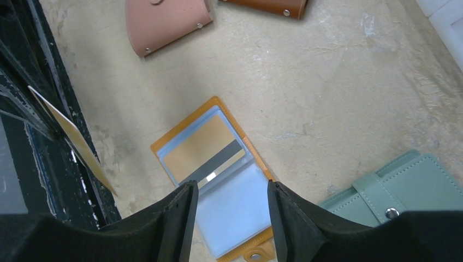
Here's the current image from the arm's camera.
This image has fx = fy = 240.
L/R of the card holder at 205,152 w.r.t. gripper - Left
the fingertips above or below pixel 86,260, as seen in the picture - Above
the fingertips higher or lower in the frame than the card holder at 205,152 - Lower
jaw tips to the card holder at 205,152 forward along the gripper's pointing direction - 9.7 centimetres
